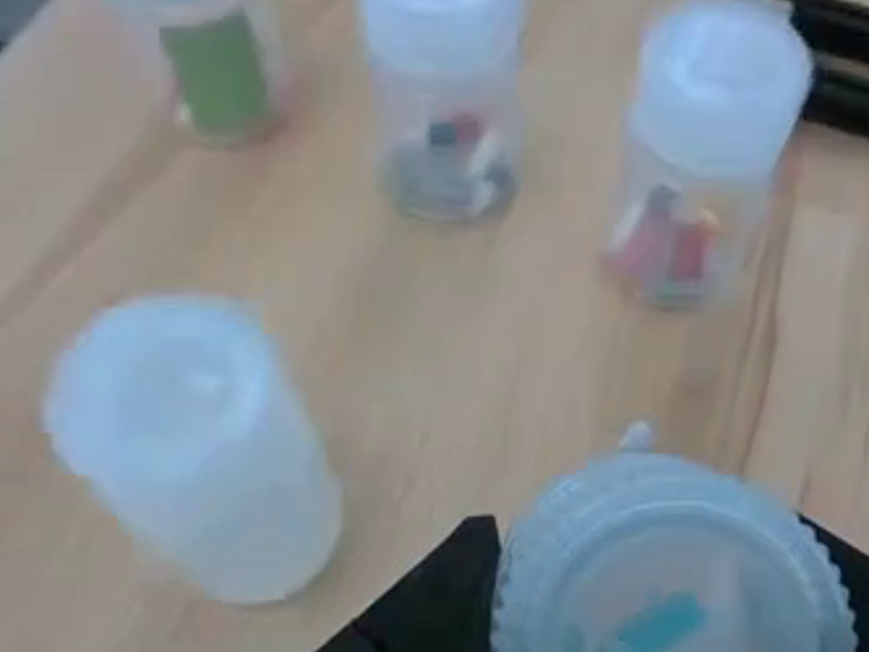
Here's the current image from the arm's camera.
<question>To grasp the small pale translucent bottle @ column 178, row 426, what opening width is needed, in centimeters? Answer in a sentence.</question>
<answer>The true width of the small pale translucent bottle @ column 178, row 426 is 3.2 cm.</answer>
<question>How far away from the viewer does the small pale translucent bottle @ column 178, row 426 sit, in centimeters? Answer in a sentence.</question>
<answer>In this image, the depth of the small pale translucent bottle @ column 178, row 426 is roughly 11.6 cm.</answer>
